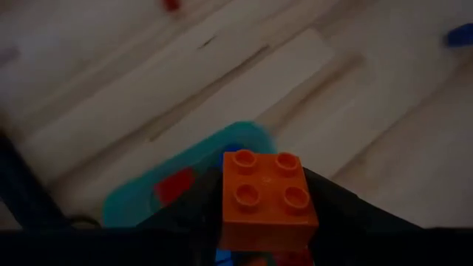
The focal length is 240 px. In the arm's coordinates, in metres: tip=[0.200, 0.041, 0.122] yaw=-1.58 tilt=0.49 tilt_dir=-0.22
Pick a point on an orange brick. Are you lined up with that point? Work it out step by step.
Orange brick: at (267, 195)
Where the gripper would land: (260, 176)
Error right in the image ≈ -0.003 m
Error up in the image ≈ -0.005 m
Image right, in the arm's axes = (cos(yaw), sin(yaw)) = (cos(-1.58), sin(-1.58)) = (-0.009, -1.000)
Image up, in the arm's axes = (-sin(yaw), cos(yaw)) = (1.000, -0.009)
Move = error right × image right + error up × image up = -0.003 × (-0.009, -1.000) + (-0.005) × (1.000, -0.009) = (-0.005, 0.003) m
New position = tip + move = (0.200, 0.041) + (-0.005, 0.003) = (0.195, 0.044) m
Distance to move = √((-0.005)² + 0.003²) = 0.006 m
Lined up (within 0.02 m)? 0.006 < 0.02, so yes
